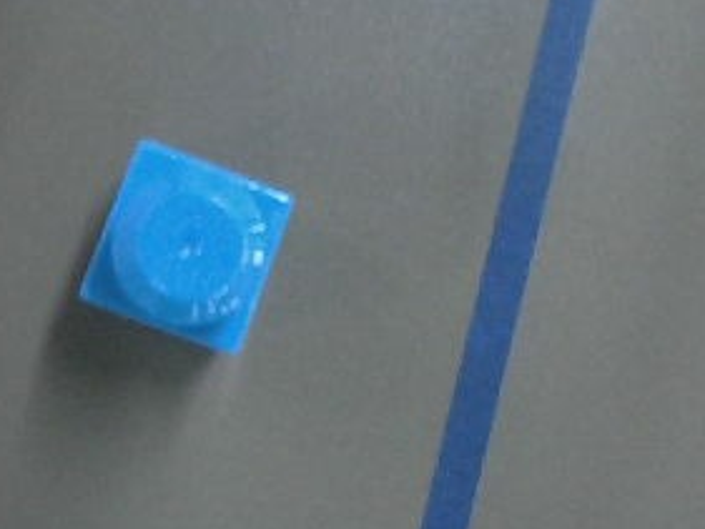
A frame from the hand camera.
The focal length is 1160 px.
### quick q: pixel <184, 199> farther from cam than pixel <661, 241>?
Nope

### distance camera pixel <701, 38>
26.8 centimeters

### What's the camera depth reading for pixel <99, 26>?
24.7 centimeters

